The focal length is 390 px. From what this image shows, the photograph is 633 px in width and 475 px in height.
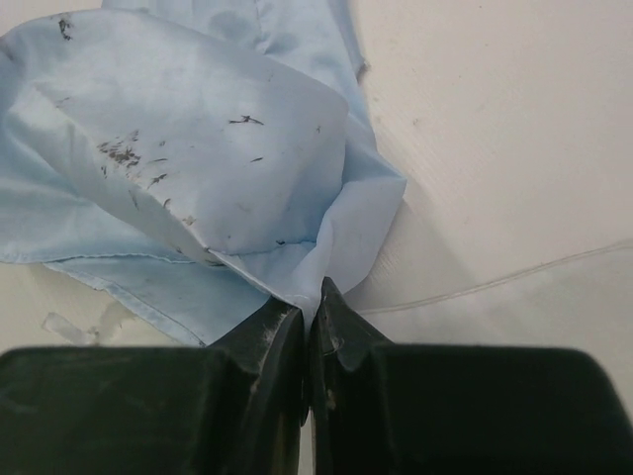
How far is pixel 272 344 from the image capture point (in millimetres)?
81

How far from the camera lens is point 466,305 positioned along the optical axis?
0.304 metres

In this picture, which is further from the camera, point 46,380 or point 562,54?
point 562,54

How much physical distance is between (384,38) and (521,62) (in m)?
0.116

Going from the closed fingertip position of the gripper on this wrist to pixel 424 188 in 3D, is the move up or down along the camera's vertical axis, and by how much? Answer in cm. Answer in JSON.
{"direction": "up", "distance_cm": 5.8}

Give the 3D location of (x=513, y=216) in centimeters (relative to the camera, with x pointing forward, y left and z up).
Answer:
(31.0, -16.1, 1.6)

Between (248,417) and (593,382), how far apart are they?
0.127 ft

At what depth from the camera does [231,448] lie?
42 mm

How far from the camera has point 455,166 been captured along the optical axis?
1.045 ft

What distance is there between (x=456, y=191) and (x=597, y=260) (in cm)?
11.8

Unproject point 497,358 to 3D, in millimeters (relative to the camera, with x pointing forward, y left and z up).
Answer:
(34, -16, -11)

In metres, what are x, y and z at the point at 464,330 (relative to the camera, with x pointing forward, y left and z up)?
(0.298, -0.116, -0.072)

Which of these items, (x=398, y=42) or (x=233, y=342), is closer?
(x=233, y=342)

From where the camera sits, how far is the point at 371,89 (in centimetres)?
33.3

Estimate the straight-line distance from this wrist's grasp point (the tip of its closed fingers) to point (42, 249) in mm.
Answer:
238

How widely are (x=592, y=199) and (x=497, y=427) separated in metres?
0.346

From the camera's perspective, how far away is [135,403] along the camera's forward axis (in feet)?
0.104

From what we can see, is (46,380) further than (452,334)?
No

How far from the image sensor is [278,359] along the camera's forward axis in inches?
2.85

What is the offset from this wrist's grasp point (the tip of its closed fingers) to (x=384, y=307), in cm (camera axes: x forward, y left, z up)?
(16.4, -6.0, -3.9)

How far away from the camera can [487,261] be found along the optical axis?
12.17 inches

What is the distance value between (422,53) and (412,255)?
0.173 m

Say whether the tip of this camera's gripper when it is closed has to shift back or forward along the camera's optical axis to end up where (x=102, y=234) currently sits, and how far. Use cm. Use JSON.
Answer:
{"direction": "forward", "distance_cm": 13.3}

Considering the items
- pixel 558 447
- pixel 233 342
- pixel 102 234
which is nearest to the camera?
pixel 558 447

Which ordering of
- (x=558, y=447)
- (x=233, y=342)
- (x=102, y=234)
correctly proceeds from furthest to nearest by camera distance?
(x=102, y=234) > (x=233, y=342) > (x=558, y=447)

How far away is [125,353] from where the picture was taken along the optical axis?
0.035 m

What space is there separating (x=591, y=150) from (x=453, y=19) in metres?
0.158
